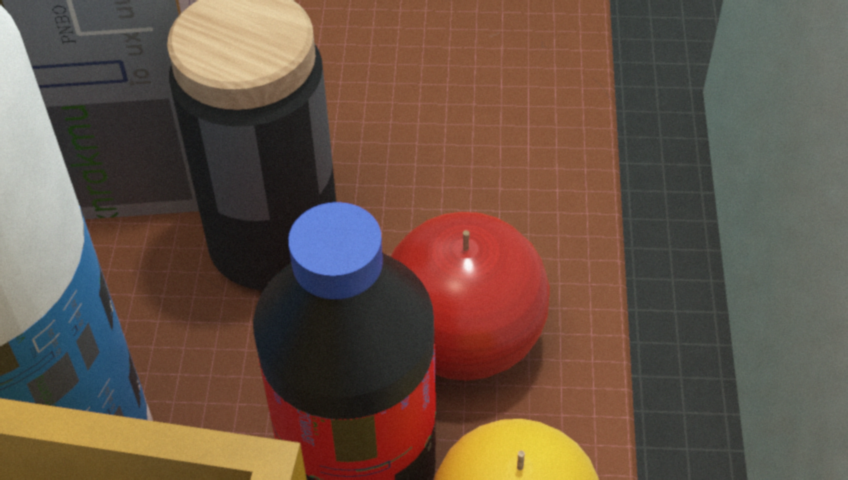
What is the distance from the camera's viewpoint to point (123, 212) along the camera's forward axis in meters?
0.63

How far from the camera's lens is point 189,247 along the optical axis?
0.62m

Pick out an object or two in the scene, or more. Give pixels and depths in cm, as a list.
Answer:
- bottle (349, 352): 44.1 cm

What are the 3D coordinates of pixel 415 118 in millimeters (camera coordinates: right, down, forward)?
(-4, -61, 668)

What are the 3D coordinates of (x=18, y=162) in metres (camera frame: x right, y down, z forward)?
(-0.113, -0.022, 0.368)

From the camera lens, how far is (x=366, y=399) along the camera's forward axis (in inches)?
17.71

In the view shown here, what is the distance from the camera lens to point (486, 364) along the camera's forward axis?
1.768ft

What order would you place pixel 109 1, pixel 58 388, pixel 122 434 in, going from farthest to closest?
pixel 109 1, pixel 58 388, pixel 122 434

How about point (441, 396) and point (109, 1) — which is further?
point (441, 396)

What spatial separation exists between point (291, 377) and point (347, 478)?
0.206ft

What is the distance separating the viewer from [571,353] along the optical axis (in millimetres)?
581

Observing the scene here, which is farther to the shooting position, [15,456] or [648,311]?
[648,311]

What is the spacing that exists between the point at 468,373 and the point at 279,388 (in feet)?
0.35

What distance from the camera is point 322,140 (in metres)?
0.55

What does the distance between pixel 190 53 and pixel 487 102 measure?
207mm

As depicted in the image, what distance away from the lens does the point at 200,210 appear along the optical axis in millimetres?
577

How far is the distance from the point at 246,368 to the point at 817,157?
0.59 m

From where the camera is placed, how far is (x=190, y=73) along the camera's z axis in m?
0.50
